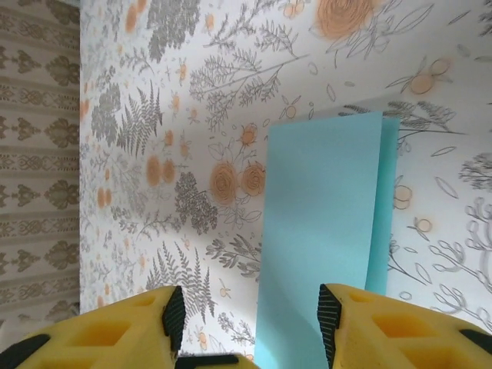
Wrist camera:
Query: How far ahead along the tool axis is the floral table cover @ 187,80 from the TCP (millimetres)?
Result: Around 279 millimeters.
Query: What is the up/down distance the TCP must travel in the tool frame to align with the turquoise paper @ 321,161 (millimetres)?
Result: 1 millimeter up.
Query: In gripper terms, how much left/right and up/down until the tool tip points at the floral table cover @ 187,80 (millimetres)?
Result: 67 millimeters to the left / 36 millimeters up.
Query: lateral offset of the turquoise paper @ 321,161 from the end effector's fingertips. Give it in millimetres.
Result: 48 millimeters to the right.
Query: The turquoise paper @ 321,161: still ahead of the fingertips after they advance 54 millimeters in the direction they face? Answer yes or no.
Result: Yes.
